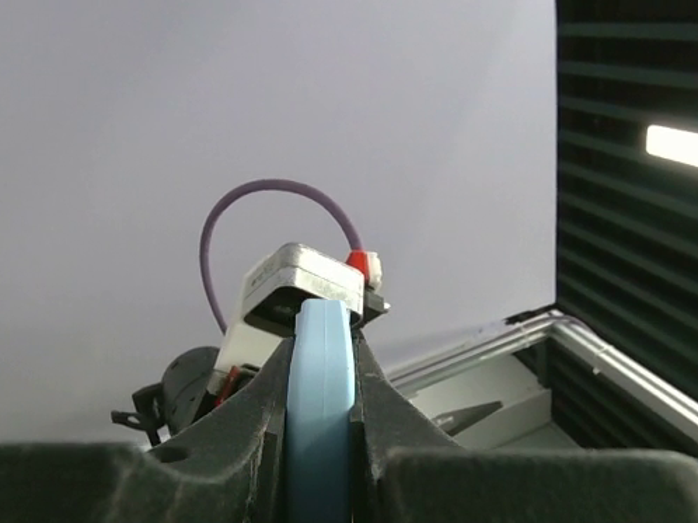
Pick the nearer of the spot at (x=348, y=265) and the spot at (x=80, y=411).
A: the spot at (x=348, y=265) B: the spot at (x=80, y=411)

A

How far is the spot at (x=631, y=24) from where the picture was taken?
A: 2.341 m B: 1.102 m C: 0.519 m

A

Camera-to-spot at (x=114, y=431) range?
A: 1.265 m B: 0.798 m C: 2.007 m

B

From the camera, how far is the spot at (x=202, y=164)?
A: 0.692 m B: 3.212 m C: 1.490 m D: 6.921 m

A

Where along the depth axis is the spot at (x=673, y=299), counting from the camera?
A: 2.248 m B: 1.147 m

A

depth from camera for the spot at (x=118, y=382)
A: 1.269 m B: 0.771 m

B

